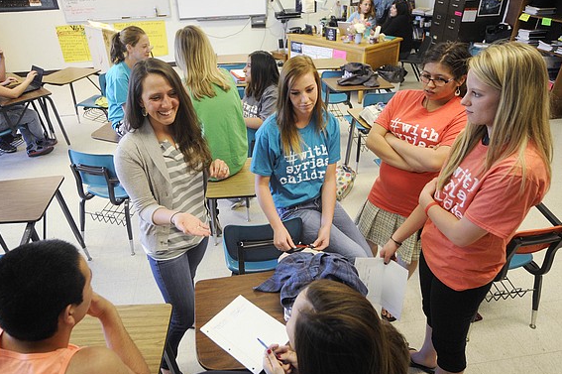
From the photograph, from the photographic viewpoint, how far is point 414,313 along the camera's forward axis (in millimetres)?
2362

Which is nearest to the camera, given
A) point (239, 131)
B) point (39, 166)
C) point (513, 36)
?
point (239, 131)

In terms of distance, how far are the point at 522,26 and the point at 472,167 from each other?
17.6ft

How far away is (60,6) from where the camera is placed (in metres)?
6.39

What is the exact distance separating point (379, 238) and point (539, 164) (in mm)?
1025

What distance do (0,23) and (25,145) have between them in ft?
11.3

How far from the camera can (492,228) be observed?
1167 mm

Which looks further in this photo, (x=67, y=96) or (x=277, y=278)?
(x=67, y=96)

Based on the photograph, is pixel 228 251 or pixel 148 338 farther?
pixel 228 251

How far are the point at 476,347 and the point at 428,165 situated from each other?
3.96 ft

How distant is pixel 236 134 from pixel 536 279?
196cm

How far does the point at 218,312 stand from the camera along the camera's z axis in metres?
1.39

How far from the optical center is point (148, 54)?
283 cm

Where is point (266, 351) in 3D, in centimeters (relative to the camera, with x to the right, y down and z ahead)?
(-5, 52, 116)

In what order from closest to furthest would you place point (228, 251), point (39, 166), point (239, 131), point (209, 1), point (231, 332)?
point (231, 332) < point (228, 251) < point (239, 131) < point (39, 166) < point (209, 1)

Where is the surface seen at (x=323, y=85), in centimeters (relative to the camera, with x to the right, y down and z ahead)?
(49, -118, 428)

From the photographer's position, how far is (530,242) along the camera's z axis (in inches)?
72.1

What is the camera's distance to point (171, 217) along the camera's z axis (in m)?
1.45

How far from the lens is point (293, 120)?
5.86ft

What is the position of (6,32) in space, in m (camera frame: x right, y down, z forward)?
(-5.01, -2.82, 6.41)

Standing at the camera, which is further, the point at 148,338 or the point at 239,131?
the point at 239,131

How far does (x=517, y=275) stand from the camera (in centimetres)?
267

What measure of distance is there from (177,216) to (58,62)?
7.14m
